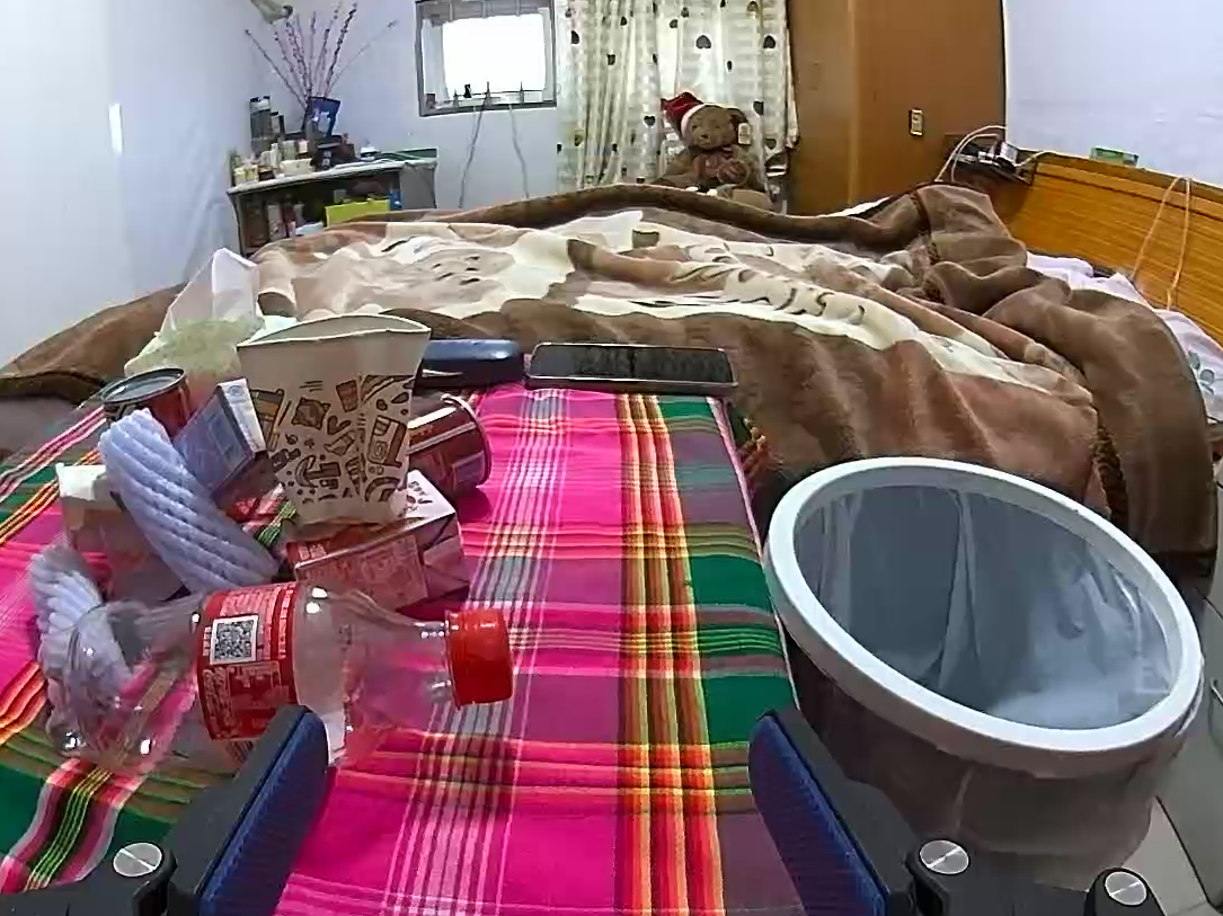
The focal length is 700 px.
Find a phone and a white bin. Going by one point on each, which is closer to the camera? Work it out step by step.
Phone: pixel (588, 366), depth ≈ 51.8 cm
White bin: pixel (1013, 661), depth ≈ 36.0 cm
Comparison: 36.0 < 51.8
Answer: white bin
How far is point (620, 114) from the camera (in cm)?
231.6
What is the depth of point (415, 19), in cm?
221.9
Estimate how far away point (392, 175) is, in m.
2.277
